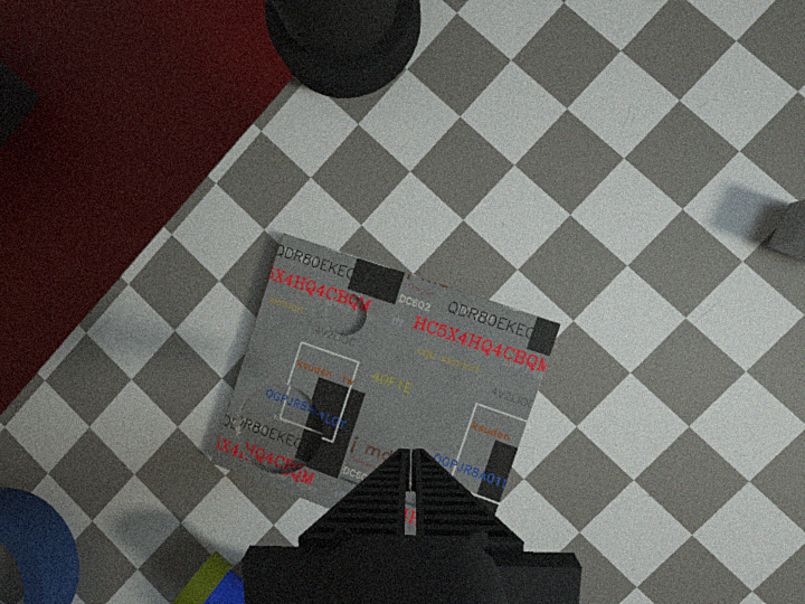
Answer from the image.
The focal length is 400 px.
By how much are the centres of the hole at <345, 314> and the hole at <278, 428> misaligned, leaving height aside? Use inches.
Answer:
Approximately 3 in
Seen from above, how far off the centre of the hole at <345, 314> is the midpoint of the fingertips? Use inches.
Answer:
Approximately 3 in
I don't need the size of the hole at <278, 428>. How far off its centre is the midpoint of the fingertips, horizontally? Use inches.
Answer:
Approximately 3 in
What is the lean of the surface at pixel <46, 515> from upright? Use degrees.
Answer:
Approximately 0 deg
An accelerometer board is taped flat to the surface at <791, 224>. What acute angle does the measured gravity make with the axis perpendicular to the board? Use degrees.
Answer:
Approximately 90 deg
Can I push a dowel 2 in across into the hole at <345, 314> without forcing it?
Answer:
Nope
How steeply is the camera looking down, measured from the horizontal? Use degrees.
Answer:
Approximately 85 deg
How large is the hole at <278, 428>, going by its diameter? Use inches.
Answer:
Approximately 2 in
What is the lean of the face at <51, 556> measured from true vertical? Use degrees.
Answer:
Approximately 0 deg
